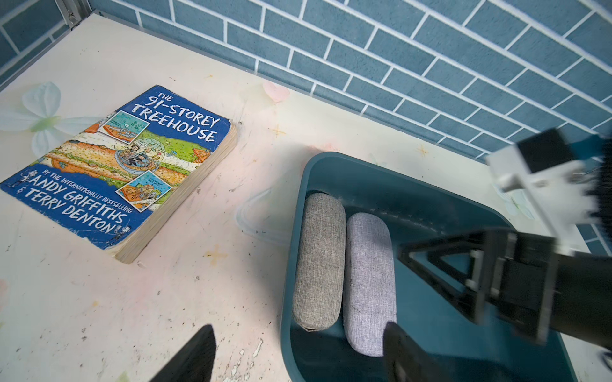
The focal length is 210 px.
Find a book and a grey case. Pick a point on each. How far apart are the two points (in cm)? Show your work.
Book: pixel (109, 185), depth ≈ 22.3 cm
Grey case: pixel (319, 273), depth ≈ 23.8 cm
Offset in the image plane ≈ 23.9 cm
Depth offset = 23.8 − 22.3 = 1.5 cm
Total distance = √(offset in the image plane² + depth offset²) = √(23.9² + 1.5²) = 23.9 cm
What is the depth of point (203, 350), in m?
0.08
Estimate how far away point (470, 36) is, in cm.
34.9
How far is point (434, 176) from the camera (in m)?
0.44
